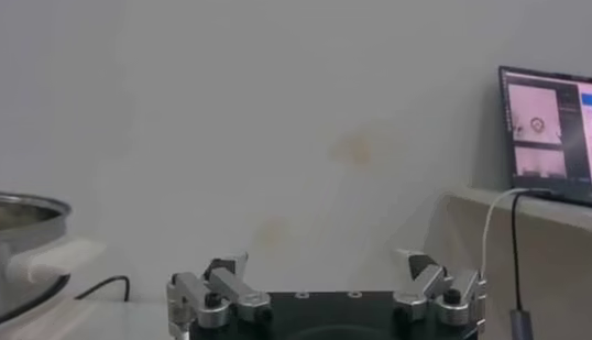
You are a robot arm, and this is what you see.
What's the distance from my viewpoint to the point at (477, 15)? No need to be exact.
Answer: It's roughly 71 cm from the lens.
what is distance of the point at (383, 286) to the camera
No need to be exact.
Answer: Roughly 72 cm from the viewpoint.
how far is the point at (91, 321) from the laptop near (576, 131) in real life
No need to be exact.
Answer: Estimated: 93 cm.
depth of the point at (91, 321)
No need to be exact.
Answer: It's roughly 59 cm from the lens.
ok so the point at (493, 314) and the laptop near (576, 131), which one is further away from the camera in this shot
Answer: The laptop near (576, 131), it's more distant.
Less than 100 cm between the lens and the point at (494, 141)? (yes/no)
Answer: Yes
